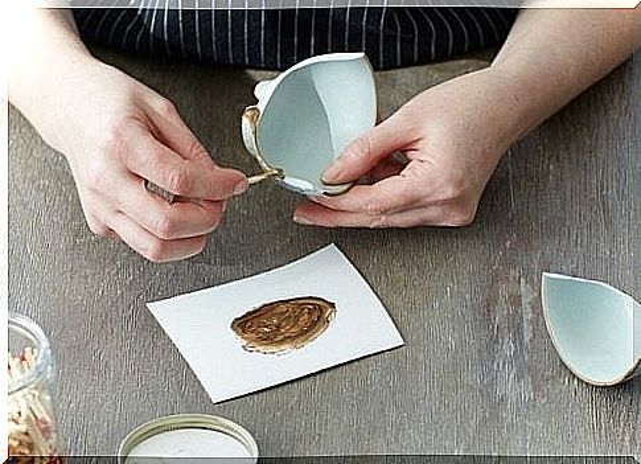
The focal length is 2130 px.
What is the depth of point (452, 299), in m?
1.112
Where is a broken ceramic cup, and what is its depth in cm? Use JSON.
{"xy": [309, 119], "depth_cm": 115.4}
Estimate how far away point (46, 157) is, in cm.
121.1
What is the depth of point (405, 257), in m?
1.142
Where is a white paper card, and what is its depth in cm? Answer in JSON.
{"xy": [258, 290], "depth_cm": 112.0}
